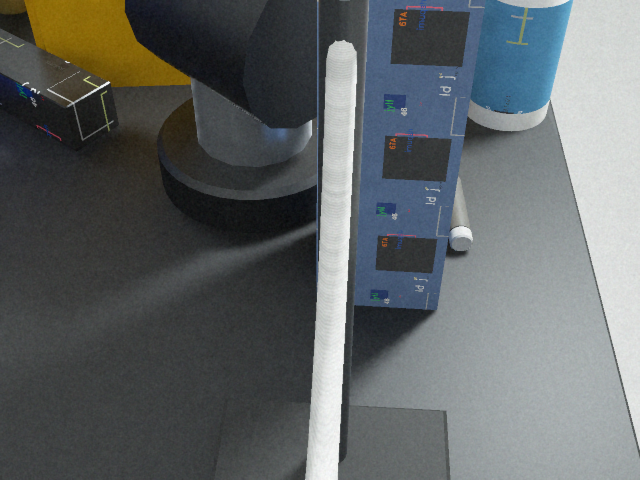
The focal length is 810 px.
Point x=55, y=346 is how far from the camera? 17.4 inches
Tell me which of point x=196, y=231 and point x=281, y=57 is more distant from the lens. Point x=196, y=231
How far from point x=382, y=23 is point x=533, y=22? 8.8 inches
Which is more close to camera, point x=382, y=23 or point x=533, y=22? Point x=382, y=23
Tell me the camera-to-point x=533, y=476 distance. 15.2 inches
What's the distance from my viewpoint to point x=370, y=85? 14.2 inches
